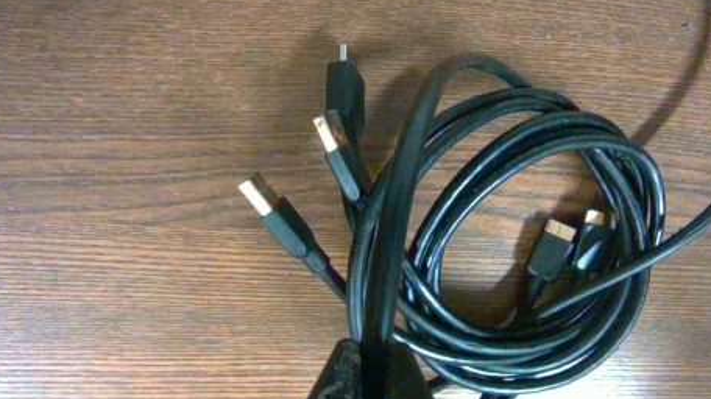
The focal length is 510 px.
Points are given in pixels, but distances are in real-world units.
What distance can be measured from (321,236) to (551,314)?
0.101 metres

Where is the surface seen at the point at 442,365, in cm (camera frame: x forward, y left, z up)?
(20.0, -3.4, -6.6)

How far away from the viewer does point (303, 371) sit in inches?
8.53

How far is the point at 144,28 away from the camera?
204 millimetres

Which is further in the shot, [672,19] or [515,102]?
[672,19]

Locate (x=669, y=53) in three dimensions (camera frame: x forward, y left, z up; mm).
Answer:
(226, -146, 68)

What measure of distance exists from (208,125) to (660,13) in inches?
8.24

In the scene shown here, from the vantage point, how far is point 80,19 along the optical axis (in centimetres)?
20.2

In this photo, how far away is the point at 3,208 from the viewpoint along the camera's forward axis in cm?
20.3

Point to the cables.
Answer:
[385,242]

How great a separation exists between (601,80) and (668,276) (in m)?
0.098

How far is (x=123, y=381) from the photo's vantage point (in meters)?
0.211

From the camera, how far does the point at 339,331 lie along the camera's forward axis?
0.217m

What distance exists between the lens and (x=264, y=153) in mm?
211

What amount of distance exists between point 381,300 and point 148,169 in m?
0.148

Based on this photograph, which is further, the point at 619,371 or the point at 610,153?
the point at 619,371

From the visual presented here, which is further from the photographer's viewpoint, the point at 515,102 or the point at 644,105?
the point at 644,105

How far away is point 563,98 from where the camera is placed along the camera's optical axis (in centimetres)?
21.1
